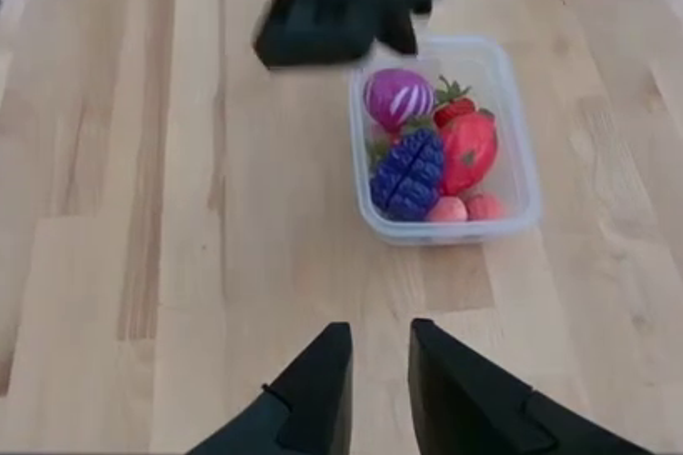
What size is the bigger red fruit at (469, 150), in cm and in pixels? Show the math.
Physical span: about 5.3 cm
Edges: (469, 114), (469, 187)
Span in pixels = 187 - 114 = 73 px
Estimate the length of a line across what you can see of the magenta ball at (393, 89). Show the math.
Physical span: about 4.3 cm
Edges: (382, 70), (411, 119)
Span in pixels = sqrt((411 - 382)^2 + (119 - 70)^2) = 57 px
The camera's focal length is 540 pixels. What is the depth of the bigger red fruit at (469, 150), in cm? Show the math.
Depth = focal length * physical span / span in pixels = 540 * 5.3 / 73 = 39.2 cm
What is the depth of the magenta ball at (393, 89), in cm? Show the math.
Depth = focal length * physical span / span in pixels = 540 * 4.3 / 57 = 40.7 cm
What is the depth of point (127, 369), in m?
0.351
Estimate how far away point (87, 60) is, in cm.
46.9
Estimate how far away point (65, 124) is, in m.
0.438
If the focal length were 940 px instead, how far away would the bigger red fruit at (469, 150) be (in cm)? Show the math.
Depth = focal length * physical span / span in pixels = 940 * 5.3 / 73 = 68.2 cm
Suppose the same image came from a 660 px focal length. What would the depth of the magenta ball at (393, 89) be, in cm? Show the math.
Depth = focal length * physical span / span in pixels = 660 * 4.3 / 57 = 49.8 cm
